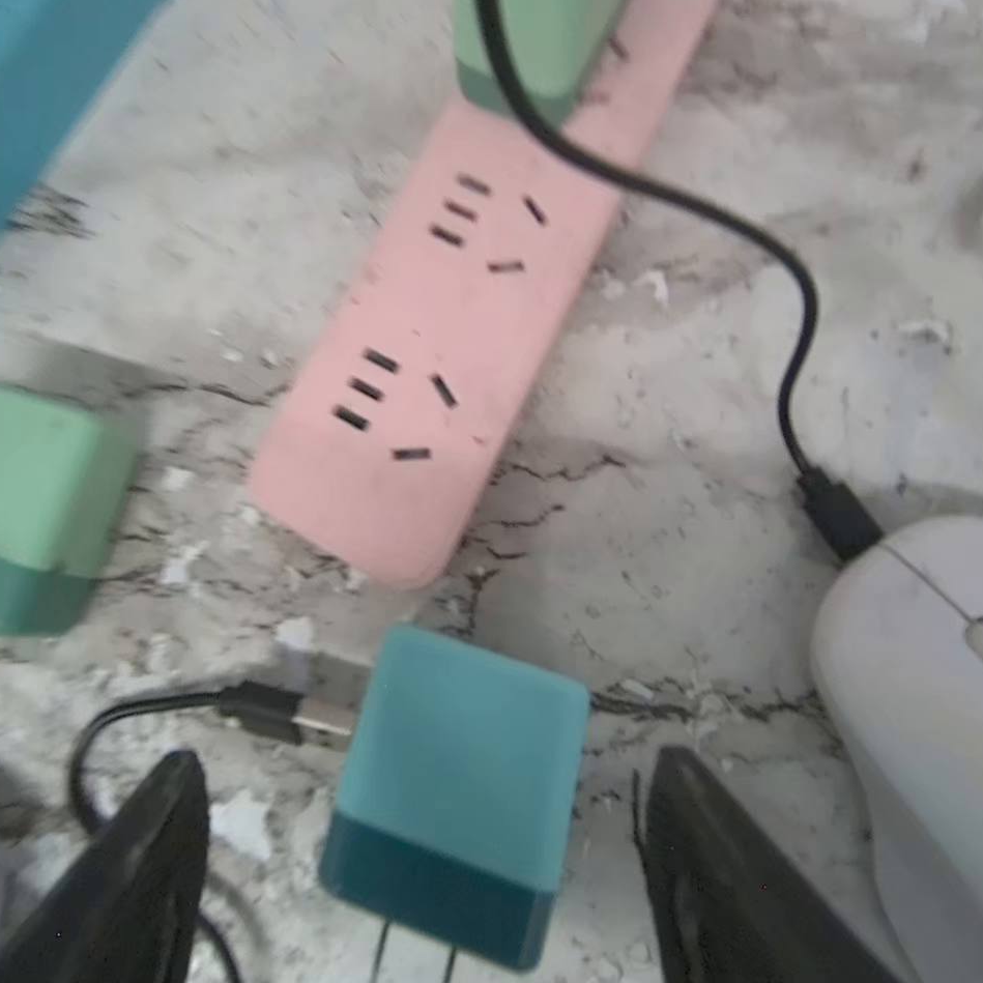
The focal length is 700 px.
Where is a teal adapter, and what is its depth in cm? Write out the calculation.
Pixel: (451, 783)
Edge pixels: (344, 763), (569, 829)
Size in the image = sqrt((569 - 344)^2 + (829 - 763)^2) = 234 px
True size: about 4.0 cm
Distance from the camera = focal length * true size / size in the image = 700 * 4.0 / 234 = 12.0 cm
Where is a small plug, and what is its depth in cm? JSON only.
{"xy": [839, 518], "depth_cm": 14.6}
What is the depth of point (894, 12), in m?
0.18
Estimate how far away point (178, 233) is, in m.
0.19
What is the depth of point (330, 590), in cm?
15.8
